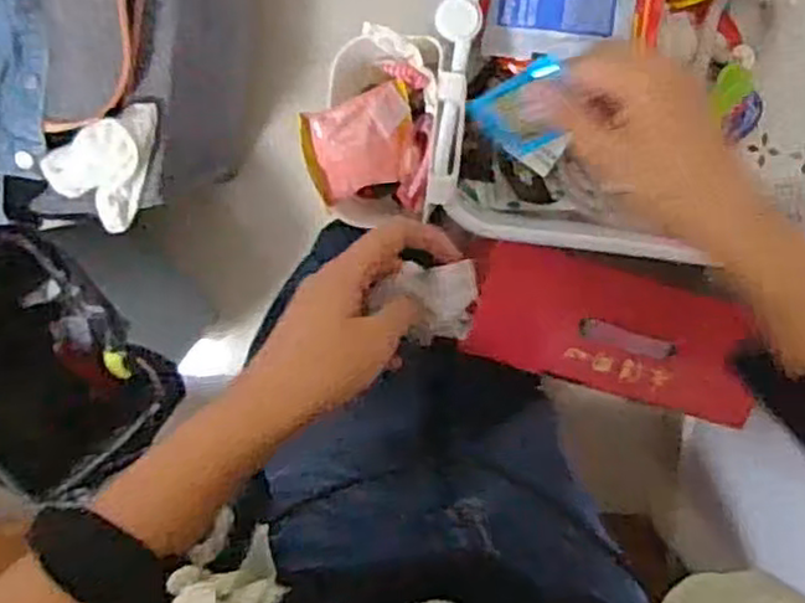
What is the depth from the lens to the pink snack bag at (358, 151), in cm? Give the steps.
Edges: (307, 171), (415, 126)
Real size across the view ≈ 6.3 cm
Apparent size = √((415 − 307)² + (171 − 126)²) = 117 px
Focal length ≈ 830 px
Depth = focal length × real size ÷ apparent size = 830 × 6.3 ÷ 117 = 44.7 cm
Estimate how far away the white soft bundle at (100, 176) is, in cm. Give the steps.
Edges: (125, 107), (125, 232)
Real size across the view ≈ 12.4 cm
Apparent size = 232 − 107 = 125 px
Depth = focal length × real size ÷ apparent size = 830 × 12.4 ÷ 125 = 82.3 cm
